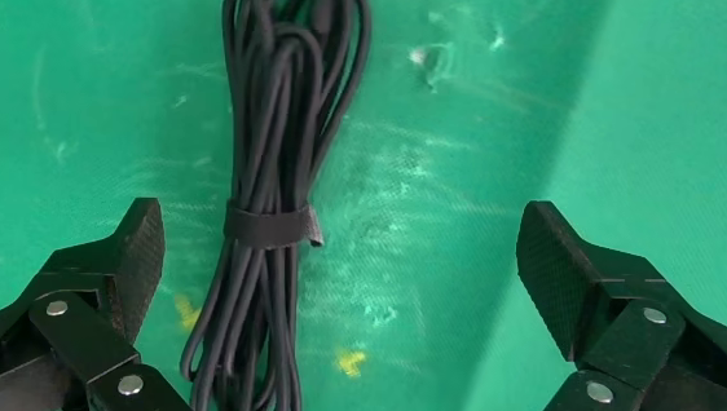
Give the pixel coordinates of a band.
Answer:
(269,226)

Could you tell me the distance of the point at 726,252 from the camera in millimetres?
232

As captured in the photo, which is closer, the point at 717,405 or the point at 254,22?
the point at 717,405

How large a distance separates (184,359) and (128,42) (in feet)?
0.39

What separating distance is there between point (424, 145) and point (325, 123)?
39mm

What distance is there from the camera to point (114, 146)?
0.672 ft

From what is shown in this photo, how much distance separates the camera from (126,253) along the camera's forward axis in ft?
0.40

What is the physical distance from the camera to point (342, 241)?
0.22m

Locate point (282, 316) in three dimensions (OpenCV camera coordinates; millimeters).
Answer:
(-30, 40, 206)

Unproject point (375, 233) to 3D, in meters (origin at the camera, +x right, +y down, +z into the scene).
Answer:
(0.004, 0.011, 0.222)

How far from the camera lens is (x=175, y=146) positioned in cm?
20.7

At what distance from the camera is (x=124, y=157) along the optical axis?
0.677ft

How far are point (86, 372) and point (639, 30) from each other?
20.8cm

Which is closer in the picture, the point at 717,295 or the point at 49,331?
the point at 49,331

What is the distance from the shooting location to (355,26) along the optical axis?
0.20 metres

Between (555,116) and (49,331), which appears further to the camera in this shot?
(555,116)

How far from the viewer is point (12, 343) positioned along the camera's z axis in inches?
3.89
